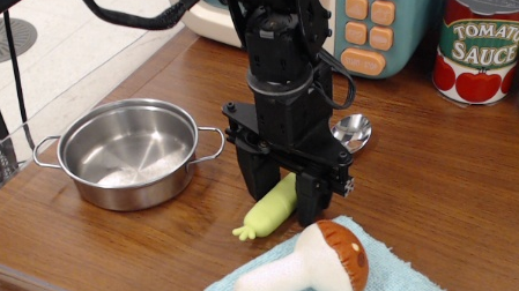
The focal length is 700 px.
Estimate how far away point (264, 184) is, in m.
0.498
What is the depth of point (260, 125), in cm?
44.6
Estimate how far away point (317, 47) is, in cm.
41.0
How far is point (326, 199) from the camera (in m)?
0.483
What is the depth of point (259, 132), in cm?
45.2
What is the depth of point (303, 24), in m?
0.381
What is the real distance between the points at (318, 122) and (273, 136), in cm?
3.2
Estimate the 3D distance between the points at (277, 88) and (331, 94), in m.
0.055
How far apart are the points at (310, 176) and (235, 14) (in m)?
0.109
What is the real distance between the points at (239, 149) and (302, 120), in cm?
5.7
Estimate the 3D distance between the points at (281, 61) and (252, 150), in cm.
8.4
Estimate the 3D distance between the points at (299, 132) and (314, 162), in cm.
2.1
